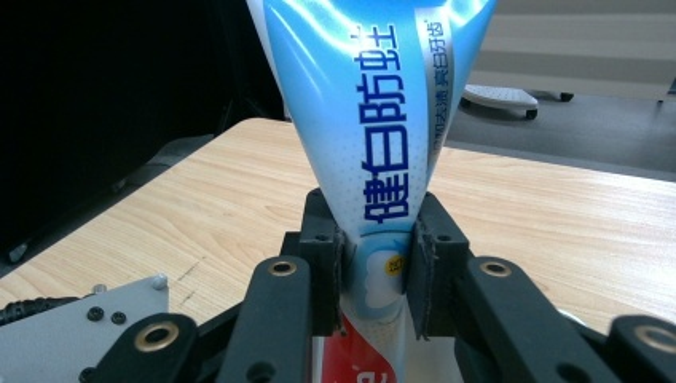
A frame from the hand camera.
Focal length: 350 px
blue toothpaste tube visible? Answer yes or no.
Yes.
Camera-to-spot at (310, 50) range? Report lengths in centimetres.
Approximately 7.0 centimetres.
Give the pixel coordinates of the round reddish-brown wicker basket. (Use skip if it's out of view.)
skip
